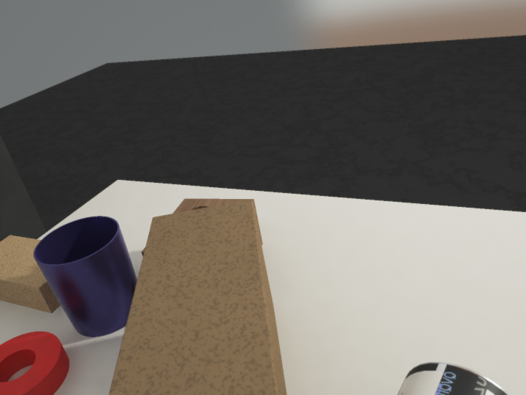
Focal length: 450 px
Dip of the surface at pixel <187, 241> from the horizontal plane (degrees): 0
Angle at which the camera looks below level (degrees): 29
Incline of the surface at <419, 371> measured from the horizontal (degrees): 43
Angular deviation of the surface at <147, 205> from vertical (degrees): 90
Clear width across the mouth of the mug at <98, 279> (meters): 0.07
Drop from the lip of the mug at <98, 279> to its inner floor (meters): 0.08
